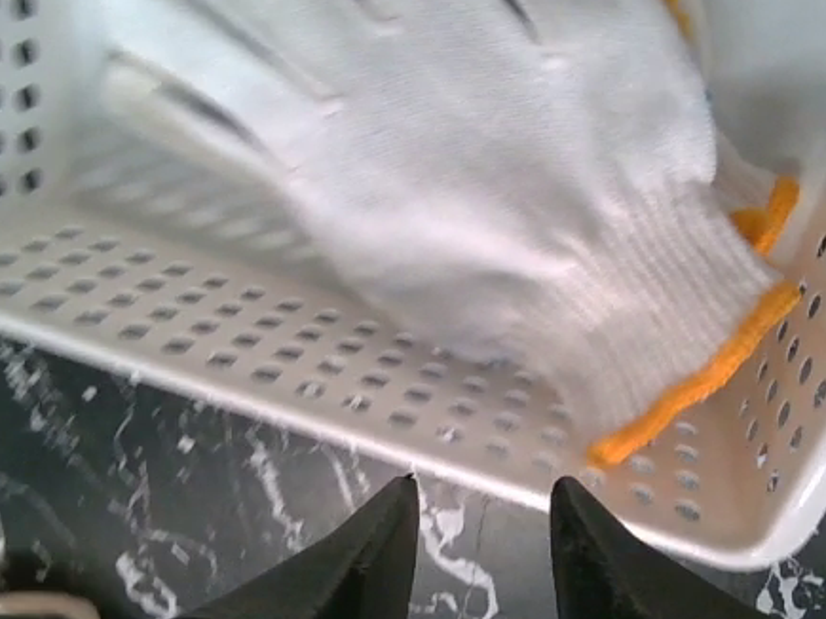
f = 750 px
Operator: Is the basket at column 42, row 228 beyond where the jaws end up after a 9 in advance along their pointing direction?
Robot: No.
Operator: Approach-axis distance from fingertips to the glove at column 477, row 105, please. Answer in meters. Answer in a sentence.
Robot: Along where the gripper points, the separation between its tips and the glove at column 477, row 105 is 0.123 m.
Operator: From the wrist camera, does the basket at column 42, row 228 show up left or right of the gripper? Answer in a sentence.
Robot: Relative to the gripper, the basket at column 42, row 228 is on the left.
